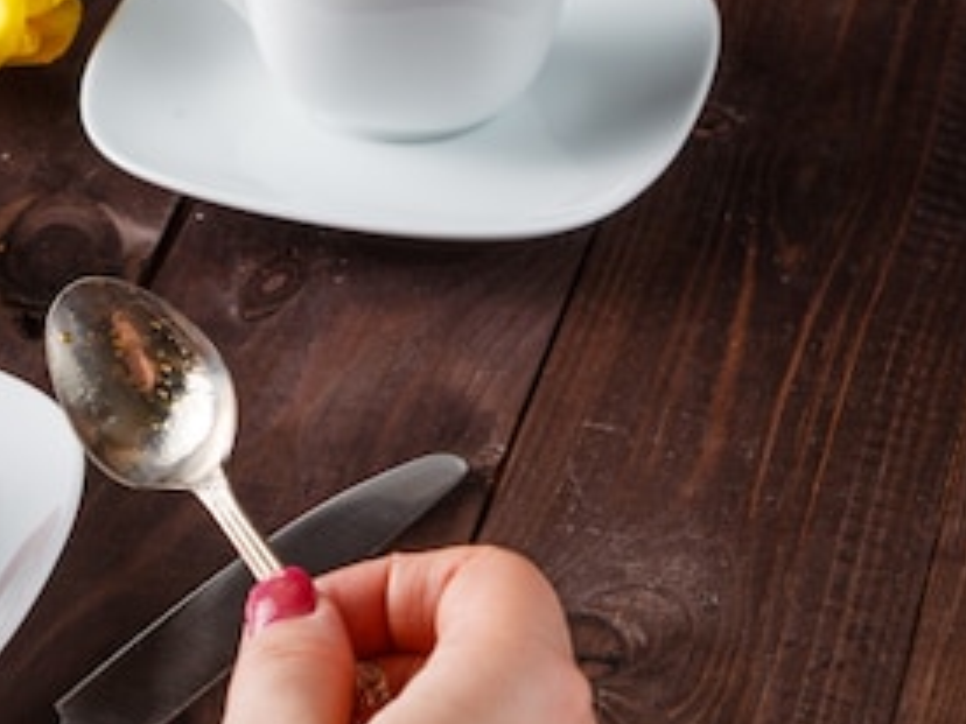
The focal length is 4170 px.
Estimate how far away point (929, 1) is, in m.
0.971
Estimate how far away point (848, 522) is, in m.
0.832
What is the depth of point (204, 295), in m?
0.901
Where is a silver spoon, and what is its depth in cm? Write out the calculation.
Position in the image: (148, 400)
Opposite edges: (71, 285), (271, 575)
Span in the image = √((271 − 71)² + (575 − 285)²) = 352 px
Actual span ≈ 7.2 cm
Depth = focal length × actual span ÷ span in the image = 4170 × 7.2 ÷ 352 = 85.3 cm
